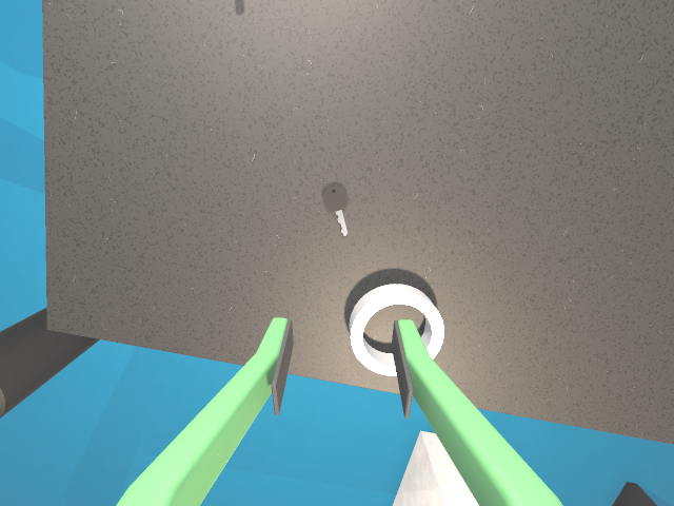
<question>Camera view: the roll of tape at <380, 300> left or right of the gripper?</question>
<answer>Right</answer>
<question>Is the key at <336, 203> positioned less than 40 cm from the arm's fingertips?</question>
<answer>Yes</answer>
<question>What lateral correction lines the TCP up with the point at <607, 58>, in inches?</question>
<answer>9.7 in right</answer>
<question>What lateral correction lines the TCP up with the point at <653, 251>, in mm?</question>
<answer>346 mm right</answer>
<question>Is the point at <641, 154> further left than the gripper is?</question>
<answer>No</answer>
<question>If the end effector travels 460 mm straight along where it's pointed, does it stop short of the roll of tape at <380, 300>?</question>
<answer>No</answer>
